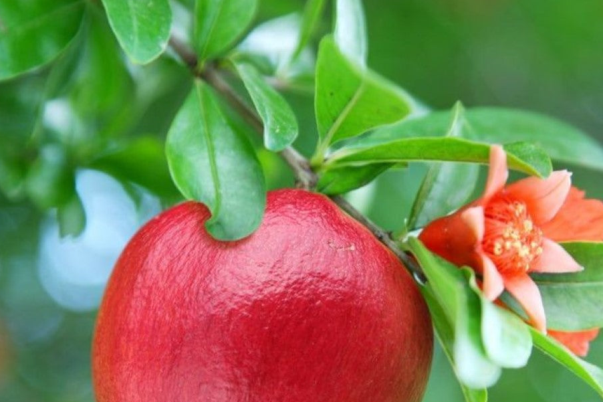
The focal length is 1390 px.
How far away does the red pomegranate at pixel x=257, y=364 sit from the point where this was shot?
Estimated at 32.1 centimeters.
Give me the depth of point x=59, y=0.
Roughly 42.0 centimeters from the viewpoint.
Along the viewing direction, how far away is the orange flower at pixel x=509, y=235?
Looks like 33.1 centimeters.
Estimate depth: the green leaf at pixel x=434, y=152.
Approximately 32.9 centimeters.
Is point x=121, y=21 less than 17 centimeters out from the lens? Reply YES or NO.
NO.
what is distance of point x=580, y=316 to the camera
34.1 centimeters.
What depth would a depth sensor at the camera report for point x=135, y=360?
That's 33.2 centimeters.
